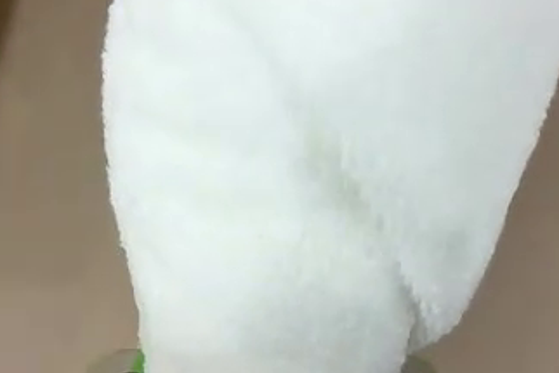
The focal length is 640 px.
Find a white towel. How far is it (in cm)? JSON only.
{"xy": [330, 115], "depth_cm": 8.4}
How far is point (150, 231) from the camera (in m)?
0.10
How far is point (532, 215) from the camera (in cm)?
19.1
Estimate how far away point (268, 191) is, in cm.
8.9
